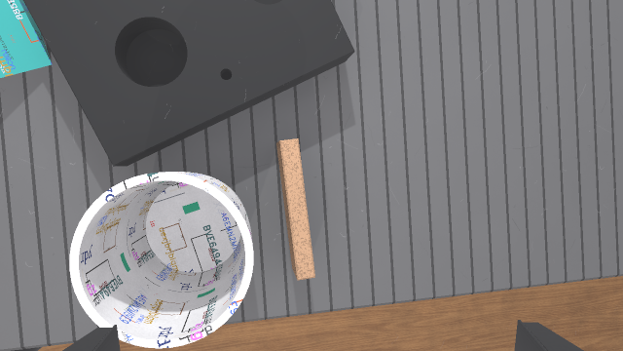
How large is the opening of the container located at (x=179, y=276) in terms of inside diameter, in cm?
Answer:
5.6 cm
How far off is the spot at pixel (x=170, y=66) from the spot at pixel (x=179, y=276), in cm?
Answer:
11.2 cm
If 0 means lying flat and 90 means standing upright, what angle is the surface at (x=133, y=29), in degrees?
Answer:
90 deg
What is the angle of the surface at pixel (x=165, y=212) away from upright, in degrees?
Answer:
90 deg
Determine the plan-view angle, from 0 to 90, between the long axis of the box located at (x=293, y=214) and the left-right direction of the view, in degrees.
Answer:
83 deg
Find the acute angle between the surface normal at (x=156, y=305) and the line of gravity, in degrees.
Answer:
89 deg
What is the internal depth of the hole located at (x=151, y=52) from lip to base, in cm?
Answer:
1.9 cm
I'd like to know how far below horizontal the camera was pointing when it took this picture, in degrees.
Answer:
81 deg
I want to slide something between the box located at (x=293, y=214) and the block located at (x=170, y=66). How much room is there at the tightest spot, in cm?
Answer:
2.5 cm
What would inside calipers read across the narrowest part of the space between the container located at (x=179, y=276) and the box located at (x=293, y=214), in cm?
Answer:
2.1 cm
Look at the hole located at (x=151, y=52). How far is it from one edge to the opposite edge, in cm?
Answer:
3.4 cm
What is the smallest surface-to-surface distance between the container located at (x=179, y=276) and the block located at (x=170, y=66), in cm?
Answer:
1.6 cm
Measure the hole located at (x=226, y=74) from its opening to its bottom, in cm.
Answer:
0.7 cm
